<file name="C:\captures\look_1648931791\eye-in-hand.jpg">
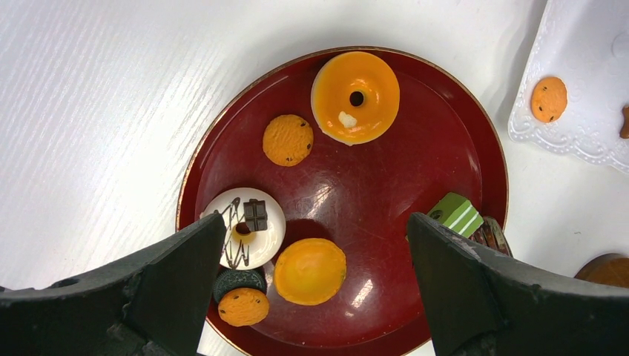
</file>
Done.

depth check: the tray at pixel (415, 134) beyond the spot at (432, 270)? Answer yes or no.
Yes.
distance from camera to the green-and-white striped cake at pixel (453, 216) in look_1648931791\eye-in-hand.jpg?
Maybe 29.0 centimetres.
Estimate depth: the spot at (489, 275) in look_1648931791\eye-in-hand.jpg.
The camera is 7.9 centimetres from the spot at (489, 275) in look_1648931791\eye-in-hand.jpg.
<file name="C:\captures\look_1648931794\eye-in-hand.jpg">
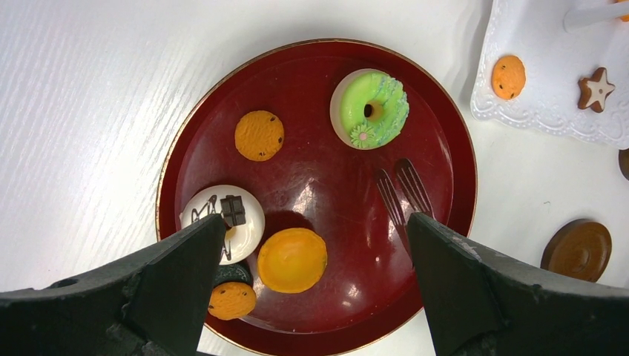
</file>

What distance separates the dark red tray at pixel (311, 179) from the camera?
That's 30.0 centimetres.
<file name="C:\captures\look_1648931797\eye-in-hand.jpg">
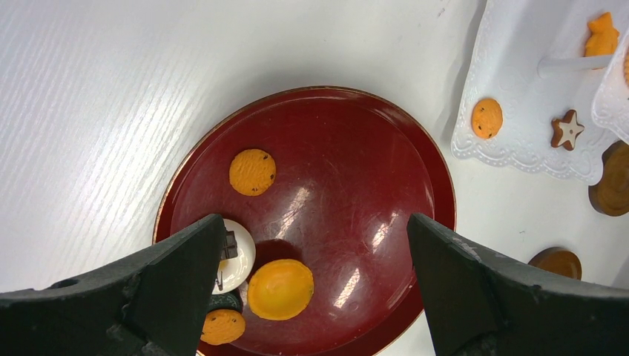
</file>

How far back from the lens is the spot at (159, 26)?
About 24.8 centimetres from the camera.
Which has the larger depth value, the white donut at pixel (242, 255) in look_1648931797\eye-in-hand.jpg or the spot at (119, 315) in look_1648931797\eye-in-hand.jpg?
The white donut at pixel (242, 255) in look_1648931797\eye-in-hand.jpg is the more distant one.
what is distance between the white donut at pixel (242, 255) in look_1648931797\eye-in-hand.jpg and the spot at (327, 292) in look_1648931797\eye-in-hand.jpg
roughly 11.7 centimetres
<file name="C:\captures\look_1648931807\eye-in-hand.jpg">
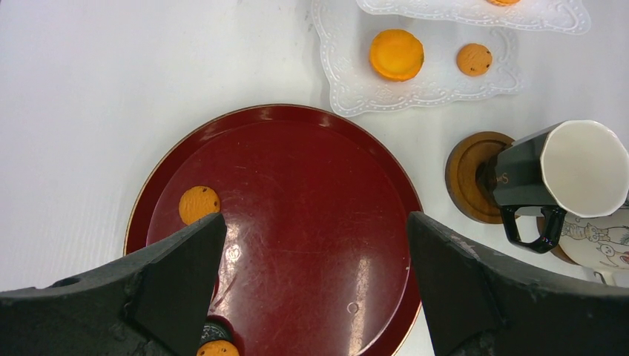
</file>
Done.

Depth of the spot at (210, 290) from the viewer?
Its depth is about 12.8 centimetres.
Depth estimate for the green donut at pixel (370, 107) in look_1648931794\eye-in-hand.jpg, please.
The green donut at pixel (370, 107) in look_1648931794\eye-in-hand.jpg sits about 28.7 centimetres away.
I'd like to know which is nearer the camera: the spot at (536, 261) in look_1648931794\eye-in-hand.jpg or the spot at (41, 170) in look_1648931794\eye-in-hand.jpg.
It looks like the spot at (41, 170) in look_1648931794\eye-in-hand.jpg is nearer.
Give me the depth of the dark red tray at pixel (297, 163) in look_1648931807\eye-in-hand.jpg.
Around 35.4 centimetres.
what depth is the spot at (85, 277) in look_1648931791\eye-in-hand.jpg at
About 7.8 centimetres from the camera.
